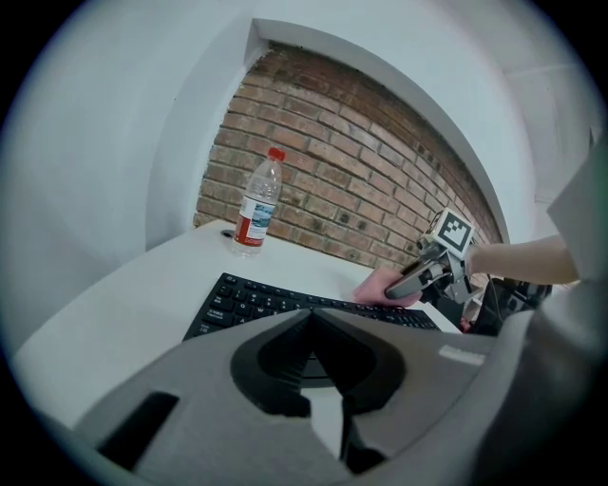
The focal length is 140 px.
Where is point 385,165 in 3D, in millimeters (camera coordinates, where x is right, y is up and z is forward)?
(289, 285, 463)

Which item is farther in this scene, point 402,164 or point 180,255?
point 402,164

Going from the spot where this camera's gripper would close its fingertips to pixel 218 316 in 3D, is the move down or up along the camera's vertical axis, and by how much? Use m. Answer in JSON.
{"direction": "down", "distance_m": 0.022}

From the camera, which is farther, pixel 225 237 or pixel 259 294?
pixel 225 237

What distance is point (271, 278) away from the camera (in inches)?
10.32

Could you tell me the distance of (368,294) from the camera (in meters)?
0.251

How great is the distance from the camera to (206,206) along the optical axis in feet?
1.401

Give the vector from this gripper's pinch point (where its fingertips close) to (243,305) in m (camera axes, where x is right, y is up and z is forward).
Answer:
(-0.081, -0.019, 0.036)

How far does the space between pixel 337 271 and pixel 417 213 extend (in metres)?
0.468

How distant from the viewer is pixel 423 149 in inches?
17.93

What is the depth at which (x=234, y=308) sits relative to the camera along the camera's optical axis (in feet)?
0.454

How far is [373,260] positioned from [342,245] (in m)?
0.169

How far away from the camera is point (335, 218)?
0.501m

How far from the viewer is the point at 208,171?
0.394 meters

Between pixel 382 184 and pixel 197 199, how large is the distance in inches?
26.44

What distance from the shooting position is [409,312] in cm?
25.5

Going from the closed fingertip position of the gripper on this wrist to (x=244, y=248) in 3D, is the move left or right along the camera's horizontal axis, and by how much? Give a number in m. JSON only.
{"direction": "left", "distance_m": 0.135}

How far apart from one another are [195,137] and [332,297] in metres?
0.559

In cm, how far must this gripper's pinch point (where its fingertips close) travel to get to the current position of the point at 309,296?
10.2

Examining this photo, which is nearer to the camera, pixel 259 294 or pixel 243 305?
pixel 243 305

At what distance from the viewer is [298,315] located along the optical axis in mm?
101

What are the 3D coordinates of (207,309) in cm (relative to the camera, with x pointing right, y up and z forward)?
(-10.3, -7.0, 12.0)

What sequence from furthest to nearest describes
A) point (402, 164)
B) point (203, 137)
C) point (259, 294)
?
point (402, 164), point (203, 137), point (259, 294)

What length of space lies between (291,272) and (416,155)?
672mm

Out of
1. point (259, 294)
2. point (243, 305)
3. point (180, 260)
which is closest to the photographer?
point (243, 305)

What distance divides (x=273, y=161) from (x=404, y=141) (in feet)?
1.801

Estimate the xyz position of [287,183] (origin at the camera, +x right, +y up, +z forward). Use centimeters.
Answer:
(-6.8, 18.8, 44.4)
